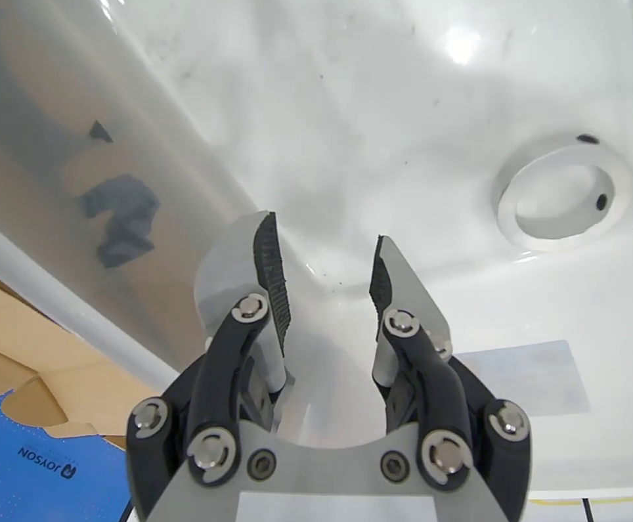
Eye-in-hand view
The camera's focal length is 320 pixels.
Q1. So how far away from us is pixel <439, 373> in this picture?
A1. 7.6 cm.

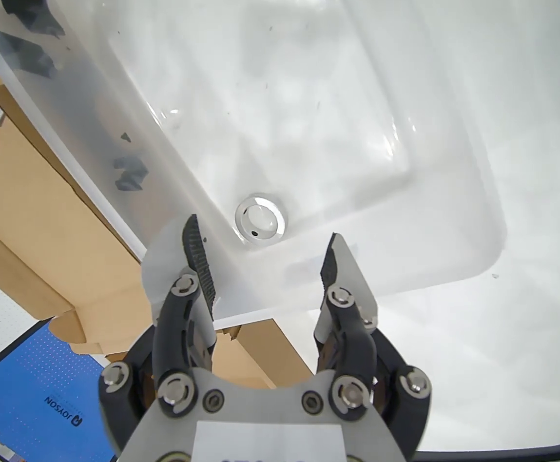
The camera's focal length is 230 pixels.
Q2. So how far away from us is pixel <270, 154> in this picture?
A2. 20.0 cm.

